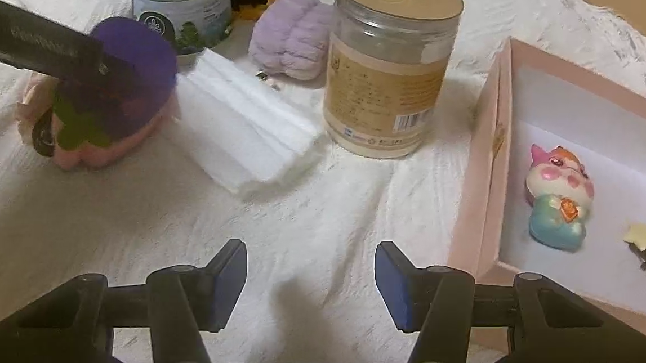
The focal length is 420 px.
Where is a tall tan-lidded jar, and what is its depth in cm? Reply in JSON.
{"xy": [391, 63], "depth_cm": 22.1}
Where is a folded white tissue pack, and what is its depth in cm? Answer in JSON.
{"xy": [243, 120], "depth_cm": 25.2}
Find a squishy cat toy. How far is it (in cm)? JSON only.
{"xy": [561, 198], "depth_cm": 22.0}
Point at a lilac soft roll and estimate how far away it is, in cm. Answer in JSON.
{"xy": [290, 41], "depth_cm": 28.8}
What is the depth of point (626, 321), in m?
0.134
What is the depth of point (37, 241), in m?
0.203
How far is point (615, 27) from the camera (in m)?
0.305
